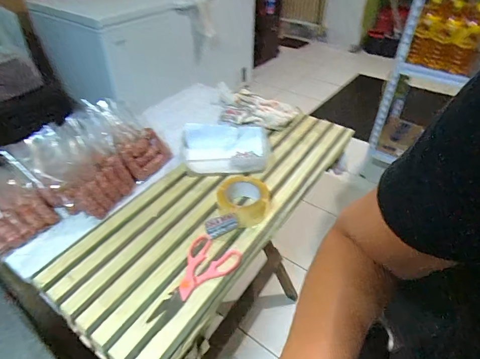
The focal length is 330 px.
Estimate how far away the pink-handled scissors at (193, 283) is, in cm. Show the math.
Edges: (200, 236), (149, 322)
Real size across the line of sight ≈ 18.5 cm
Size in pixels = √((200 - 149)² + (322 - 236)²) = 100 px
Distance = focal length × real size / size in pixels = 330 × 18.5 / 100 = 61.0 cm
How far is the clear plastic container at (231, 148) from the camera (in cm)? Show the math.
Edges: (181, 148), (269, 148)
Real size across the line of sight ≈ 23.5 cm
Size in pixels = 269 - 181 = 88 px
Distance = focal length × real size / size in pixels = 330 × 23.5 / 88 = 88.1 cm
